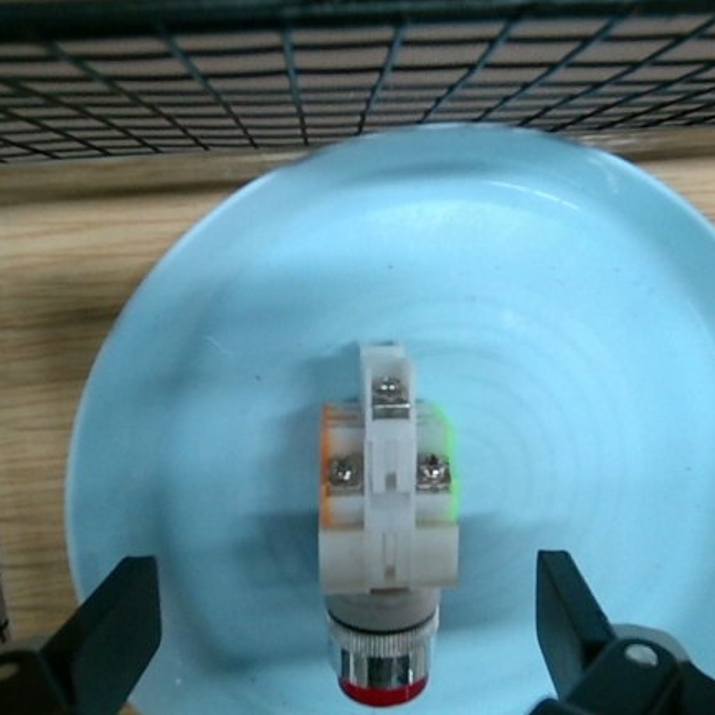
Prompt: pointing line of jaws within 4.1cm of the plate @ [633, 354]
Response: no

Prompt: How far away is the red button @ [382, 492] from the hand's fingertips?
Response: 4.1cm from the fingertips.

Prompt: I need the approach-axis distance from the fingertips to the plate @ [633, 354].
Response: The plate @ [633, 354]: 1.4cm.

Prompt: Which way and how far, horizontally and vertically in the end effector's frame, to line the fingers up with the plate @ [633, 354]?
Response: You'd move 7.6cm to the right and 5.4cm up.

